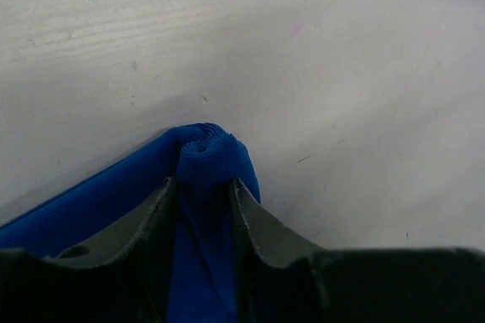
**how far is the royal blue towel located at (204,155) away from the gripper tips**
1.4 centimeters

